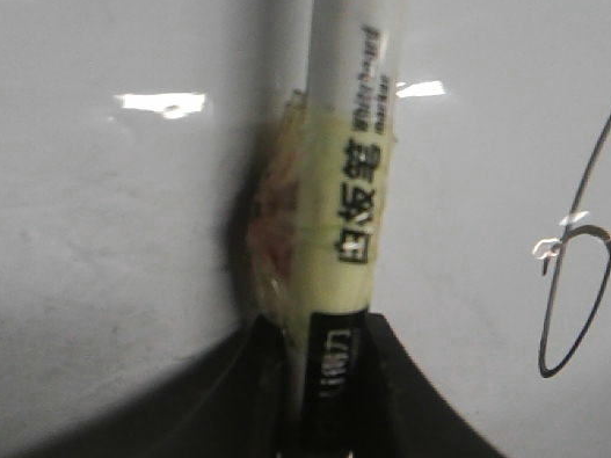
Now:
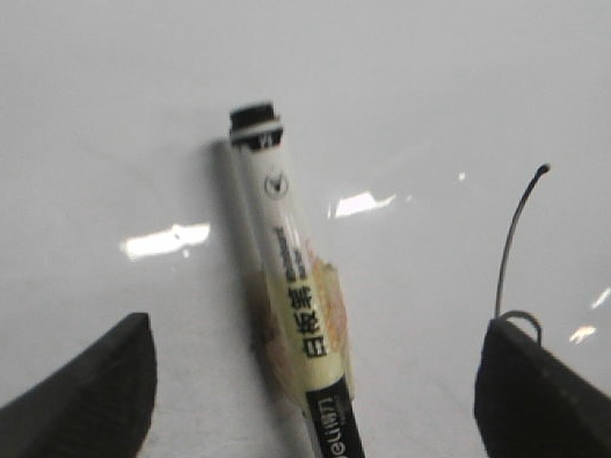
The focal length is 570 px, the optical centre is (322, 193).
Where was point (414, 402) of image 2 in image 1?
[445, 331]
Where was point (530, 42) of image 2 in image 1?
out of view
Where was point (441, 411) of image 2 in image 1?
[475, 345]
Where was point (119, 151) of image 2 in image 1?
out of view
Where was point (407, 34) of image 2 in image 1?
out of view
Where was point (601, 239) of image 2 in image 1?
out of view
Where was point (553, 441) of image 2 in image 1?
on the gripper
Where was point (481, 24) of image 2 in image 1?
out of view
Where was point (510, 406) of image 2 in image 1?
on the gripper
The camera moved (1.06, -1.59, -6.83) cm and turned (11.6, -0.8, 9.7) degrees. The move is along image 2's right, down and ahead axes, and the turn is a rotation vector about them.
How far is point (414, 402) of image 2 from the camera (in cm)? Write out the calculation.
In image 1: (445, 331)
Lens distortion: small
Without the rotation = (445, 331) rotated by (-11.6, 0.8, -9.7) degrees = (496, 435)
Shift in x = 496 - 414 = 82 px
Pixels from centre = 496 - 322 = 174 px
Depth = (focal length · move right - pixels from centre · move ahead) / shift = (570 · 1.06 - 174 · (-6.83)) / 82 = (604.2 - (-1188.42)) / 82 = 1792.62 / 82 = 21.9 cm
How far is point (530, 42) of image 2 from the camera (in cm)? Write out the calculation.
In image 1: out of view, so can't triangulate
Estimated depth ≈ 24.2 cm
